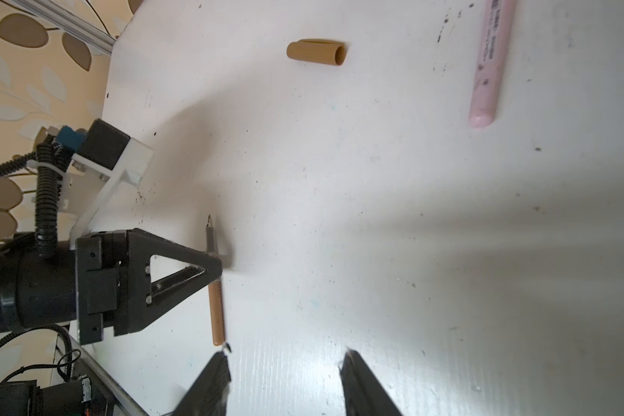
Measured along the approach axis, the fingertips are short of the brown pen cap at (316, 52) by 175 mm.
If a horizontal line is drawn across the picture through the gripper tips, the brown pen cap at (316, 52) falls above it.
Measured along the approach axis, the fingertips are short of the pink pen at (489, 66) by 84 mm.
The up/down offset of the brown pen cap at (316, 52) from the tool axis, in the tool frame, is 108 mm up.
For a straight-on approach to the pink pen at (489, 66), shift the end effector 104 mm right and 95 mm up.
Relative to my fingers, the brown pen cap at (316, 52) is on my right.
